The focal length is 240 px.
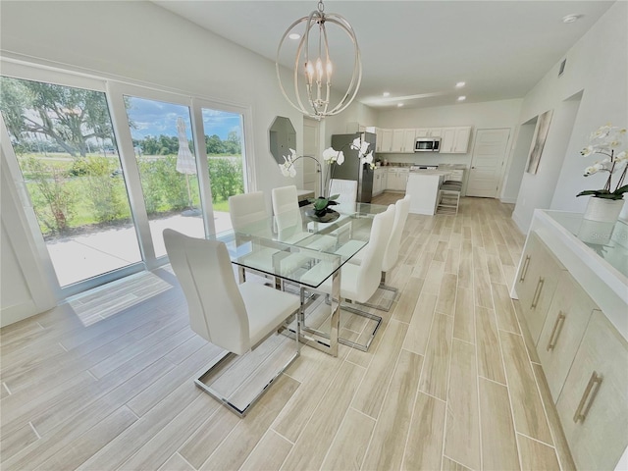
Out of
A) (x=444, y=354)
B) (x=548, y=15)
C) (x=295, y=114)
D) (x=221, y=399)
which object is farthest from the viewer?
(x=295, y=114)

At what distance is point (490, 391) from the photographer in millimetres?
1418

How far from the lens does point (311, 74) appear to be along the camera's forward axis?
1.45m

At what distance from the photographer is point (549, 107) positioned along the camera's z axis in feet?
12.9

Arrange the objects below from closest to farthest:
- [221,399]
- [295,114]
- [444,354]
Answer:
[221,399]
[444,354]
[295,114]

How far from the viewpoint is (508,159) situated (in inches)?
259

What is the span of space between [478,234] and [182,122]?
477cm

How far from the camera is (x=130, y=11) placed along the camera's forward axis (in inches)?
85.4

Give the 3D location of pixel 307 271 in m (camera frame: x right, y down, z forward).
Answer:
(-0.04, 0.23, 1.58)

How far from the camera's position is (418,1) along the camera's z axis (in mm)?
2234

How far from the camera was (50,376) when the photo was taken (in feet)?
4.89

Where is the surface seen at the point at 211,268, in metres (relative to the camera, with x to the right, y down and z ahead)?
(-0.43, 0.14, 1.02)

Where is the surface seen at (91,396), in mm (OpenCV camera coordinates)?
(-1269, 922, 1376)

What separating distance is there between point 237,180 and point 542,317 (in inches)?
144

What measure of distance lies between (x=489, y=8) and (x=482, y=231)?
3.19 meters

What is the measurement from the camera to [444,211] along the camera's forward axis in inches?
220

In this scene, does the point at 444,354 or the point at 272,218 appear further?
the point at 272,218

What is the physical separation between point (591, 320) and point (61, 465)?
2.45 metres

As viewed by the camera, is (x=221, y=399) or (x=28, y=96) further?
(x=28, y=96)

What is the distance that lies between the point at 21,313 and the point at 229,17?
3321 mm

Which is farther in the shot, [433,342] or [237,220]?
[237,220]

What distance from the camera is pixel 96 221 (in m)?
2.40

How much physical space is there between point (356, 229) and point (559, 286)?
1.41m
